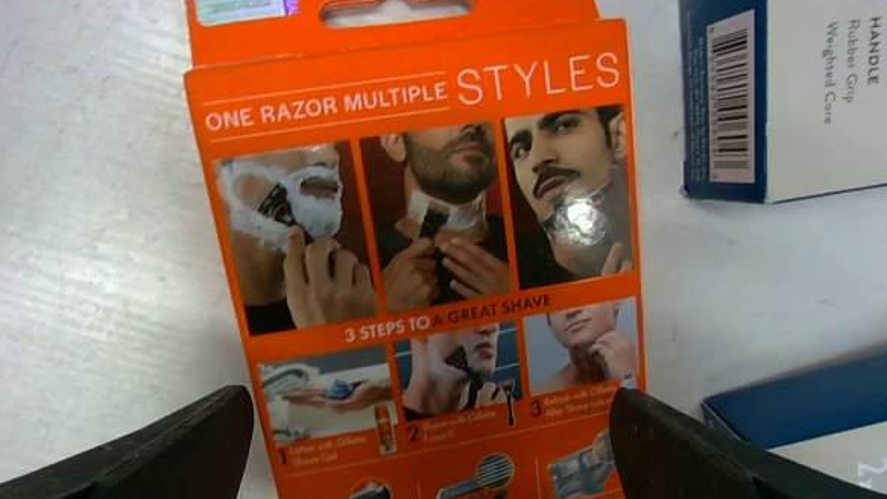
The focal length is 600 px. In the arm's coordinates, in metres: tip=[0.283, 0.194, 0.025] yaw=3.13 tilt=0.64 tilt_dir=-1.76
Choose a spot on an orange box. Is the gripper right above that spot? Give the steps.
Orange box: pixel (419, 334)
Spot straight below the gripper: (419, 391)
Gap right in the image ≈ 0.000 m
Gap up in the image ≈ 0.016 m
Image right, in the arm's axes = (cos(yaw), sin(yaw)) = (cos(3.13), sin(3.13)) = (-1.000, 0.012)
Image up, in the arm's axes = (-sin(yaw), cos(yaw)) = (-0.012, -1.000)
Move = gap right × image right + gap up × image up = 0.000 × (-1.000, 0.012) + 0.016 × (-0.012, -1.000) = (0.000, -0.016) m
New position = tip + move = (0.283, 0.194) + (0.000, -0.016) = (0.283, 0.178) m
Distance to move = √(0.000² + (-0.016)²) = 0.016 m
Lined up (within 0.02 m)? 0.016 < 0.02, so yes
